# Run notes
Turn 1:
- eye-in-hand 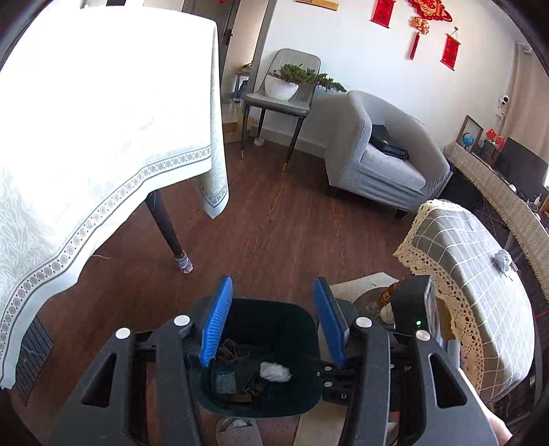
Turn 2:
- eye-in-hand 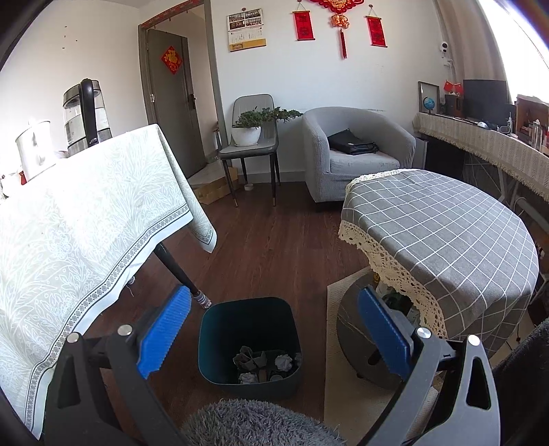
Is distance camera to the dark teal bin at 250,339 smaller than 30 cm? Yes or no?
no

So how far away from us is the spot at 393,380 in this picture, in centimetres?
38.1 cm

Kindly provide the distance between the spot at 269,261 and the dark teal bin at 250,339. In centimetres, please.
48.8 cm

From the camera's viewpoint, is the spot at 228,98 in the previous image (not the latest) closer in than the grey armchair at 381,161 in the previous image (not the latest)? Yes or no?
no

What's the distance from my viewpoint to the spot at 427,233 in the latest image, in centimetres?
27.4 cm

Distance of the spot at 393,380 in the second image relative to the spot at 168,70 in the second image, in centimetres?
308.9 cm

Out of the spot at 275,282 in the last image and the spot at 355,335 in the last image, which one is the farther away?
the spot at 275,282 in the last image

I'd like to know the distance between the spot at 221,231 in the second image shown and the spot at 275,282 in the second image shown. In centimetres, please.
58.1 cm

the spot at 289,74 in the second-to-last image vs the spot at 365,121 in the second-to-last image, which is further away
the spot at 289,74 in the second-to-last image

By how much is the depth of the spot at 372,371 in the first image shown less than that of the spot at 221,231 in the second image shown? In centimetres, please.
128.9 cm

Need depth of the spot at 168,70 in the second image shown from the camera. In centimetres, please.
175.9 cm

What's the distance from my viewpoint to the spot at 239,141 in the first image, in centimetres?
156.2 cm

